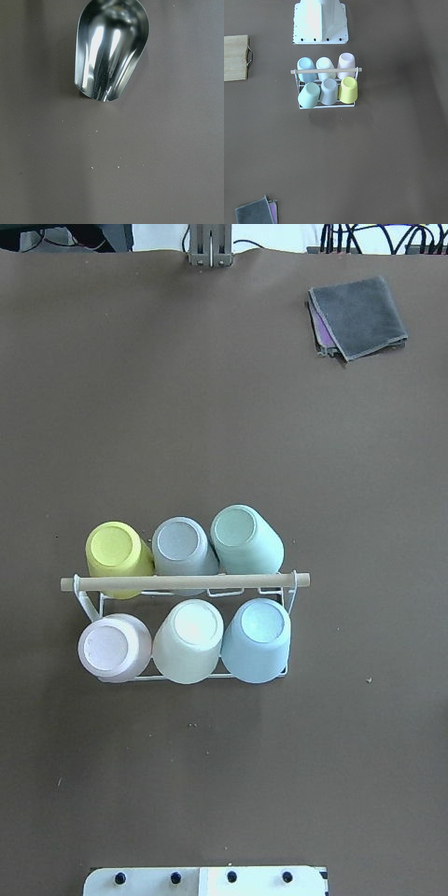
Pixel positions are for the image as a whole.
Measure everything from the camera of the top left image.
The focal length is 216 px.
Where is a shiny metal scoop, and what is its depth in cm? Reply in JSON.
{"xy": [109, 52], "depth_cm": 30.8}
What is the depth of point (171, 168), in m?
0.327
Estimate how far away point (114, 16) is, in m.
0.303
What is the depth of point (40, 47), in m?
0.327
